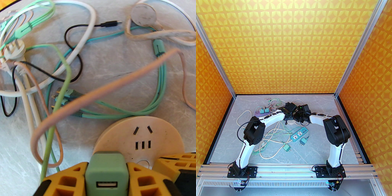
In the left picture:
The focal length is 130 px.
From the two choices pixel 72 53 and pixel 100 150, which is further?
pixel 72 53

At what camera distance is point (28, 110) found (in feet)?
0.41

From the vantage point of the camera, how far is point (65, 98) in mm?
138

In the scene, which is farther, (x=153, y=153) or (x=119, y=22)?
(x=119, y=22)

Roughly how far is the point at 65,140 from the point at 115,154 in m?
0.07

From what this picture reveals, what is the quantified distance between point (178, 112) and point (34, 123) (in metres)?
0.18

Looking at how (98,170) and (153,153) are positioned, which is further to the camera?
(153,153)

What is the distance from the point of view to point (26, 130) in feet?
0.47

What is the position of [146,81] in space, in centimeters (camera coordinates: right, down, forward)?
(5.7, -1.9, 14.4)

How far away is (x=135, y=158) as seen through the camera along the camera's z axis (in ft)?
0.35

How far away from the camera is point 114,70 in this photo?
0.485 ft

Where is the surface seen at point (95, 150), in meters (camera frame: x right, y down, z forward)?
(-0.002, 0.046, 0.108)

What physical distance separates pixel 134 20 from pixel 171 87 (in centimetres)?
10.1

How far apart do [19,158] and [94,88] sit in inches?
5.73

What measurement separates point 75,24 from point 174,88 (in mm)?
162

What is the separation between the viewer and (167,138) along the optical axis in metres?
0.11

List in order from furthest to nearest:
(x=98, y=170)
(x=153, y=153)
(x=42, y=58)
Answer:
(x=42, y=58) → (x=153, y=153) → (x=98, y=170)

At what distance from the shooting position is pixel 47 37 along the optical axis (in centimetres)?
16.1

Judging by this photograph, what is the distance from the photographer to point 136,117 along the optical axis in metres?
0.11

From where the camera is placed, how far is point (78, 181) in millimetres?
61

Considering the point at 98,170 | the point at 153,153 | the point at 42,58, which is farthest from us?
the point at 42,58

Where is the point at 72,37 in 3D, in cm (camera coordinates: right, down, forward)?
(-3.5, -8.2, 15.8)

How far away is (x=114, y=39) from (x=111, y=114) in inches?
3.76
